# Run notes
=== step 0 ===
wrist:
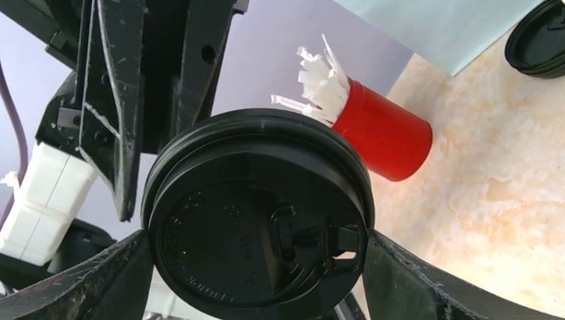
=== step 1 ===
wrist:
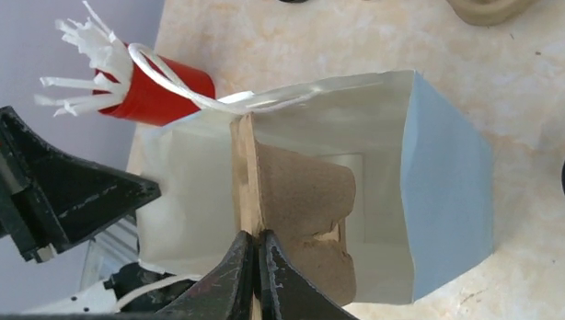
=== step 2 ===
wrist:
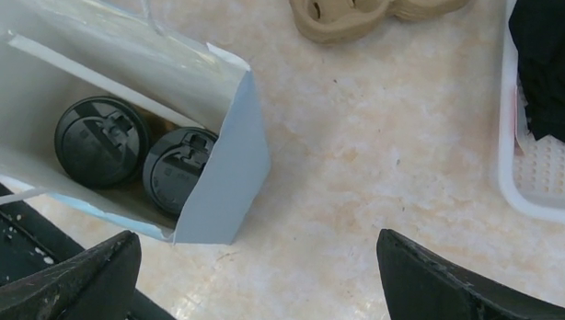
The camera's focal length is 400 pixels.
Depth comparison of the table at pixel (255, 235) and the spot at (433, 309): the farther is the table at pixel (255, 235).
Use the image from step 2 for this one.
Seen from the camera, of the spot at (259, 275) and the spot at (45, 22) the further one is the spot at (259, 275).
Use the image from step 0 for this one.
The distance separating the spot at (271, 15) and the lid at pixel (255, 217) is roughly 626 mm.
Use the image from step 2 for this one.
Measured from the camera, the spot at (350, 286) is 455 mm away.
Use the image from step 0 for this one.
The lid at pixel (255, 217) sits 132 mm from the camera.
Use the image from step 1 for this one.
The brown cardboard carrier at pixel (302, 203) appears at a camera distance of 181 mm.
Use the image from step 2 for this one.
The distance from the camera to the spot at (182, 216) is 212 mm.
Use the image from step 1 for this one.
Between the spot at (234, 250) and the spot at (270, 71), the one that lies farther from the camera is the spot at (270, 71).
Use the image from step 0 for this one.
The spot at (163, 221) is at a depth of 133 mm.
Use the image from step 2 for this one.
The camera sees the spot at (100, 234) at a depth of 473 mm.
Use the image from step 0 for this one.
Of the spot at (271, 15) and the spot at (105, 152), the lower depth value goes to the spot at (105, 152).
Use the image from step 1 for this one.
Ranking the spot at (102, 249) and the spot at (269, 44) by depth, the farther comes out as the spot at (102, 249).
